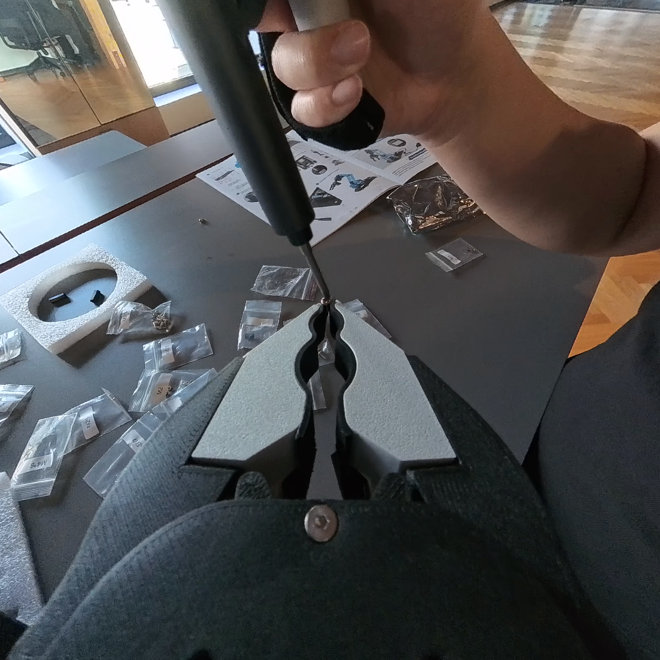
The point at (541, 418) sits 241 mm from the camera.
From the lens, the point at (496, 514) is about 55 mm away.
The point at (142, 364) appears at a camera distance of 274 mm.
